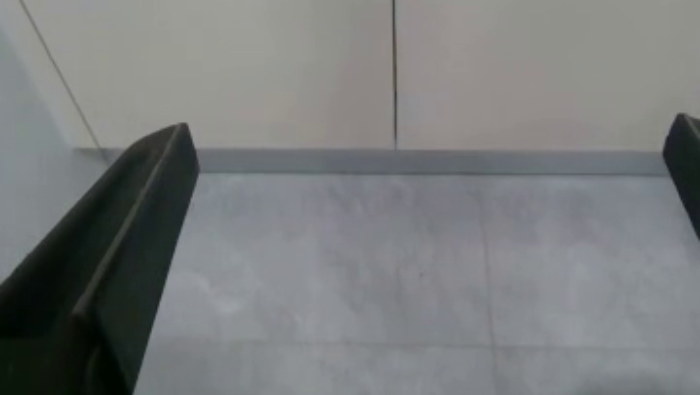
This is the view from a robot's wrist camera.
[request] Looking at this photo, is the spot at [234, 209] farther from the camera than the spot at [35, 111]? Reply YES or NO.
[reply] YES
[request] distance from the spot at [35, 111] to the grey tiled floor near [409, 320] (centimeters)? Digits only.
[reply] 56.7
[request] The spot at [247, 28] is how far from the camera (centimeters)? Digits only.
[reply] 74.1
